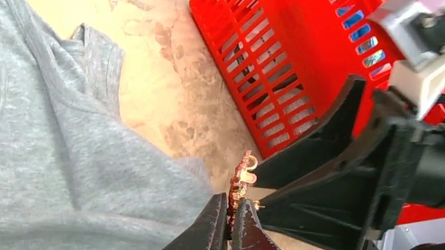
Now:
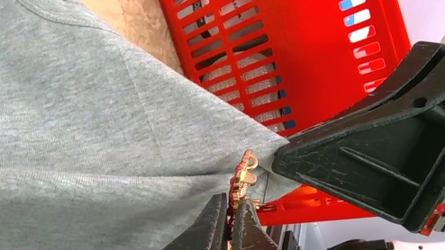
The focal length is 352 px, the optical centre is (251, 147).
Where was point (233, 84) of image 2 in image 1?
[278, 117]
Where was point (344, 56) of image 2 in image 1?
hidden
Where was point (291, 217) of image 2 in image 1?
hidden
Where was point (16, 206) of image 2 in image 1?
[110, 236]
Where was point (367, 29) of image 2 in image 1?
[377, 53]
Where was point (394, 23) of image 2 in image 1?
hidden
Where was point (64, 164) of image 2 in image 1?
[139, 206]
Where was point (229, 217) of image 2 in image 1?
on the gripper
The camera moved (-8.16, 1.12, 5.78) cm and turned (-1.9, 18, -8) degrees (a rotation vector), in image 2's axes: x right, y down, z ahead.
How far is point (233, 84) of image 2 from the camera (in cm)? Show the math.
Match in image 1: (278, 117)
Lens distortion: small
Without the rotation = (278, 117) rotated by (1.9, -18, 8) degrees = (171, 101)
Shift in x = 171 - 233 = -62 px
Pixels from centre = 171 - 251 = -80 px
Depth = (focal length × move right - pixels from centre × move ahead) / shift = (352 × (-8.16) - (-80) × 5.78) / (-62) = (-2872.32 - (-462.4)) / (-62) = -2409.92 / (-62) = 38.9 cm
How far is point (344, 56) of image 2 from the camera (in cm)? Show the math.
Match in image 1: hidden, so can't triangulate
Estimated depth ≈ 33.6 cm
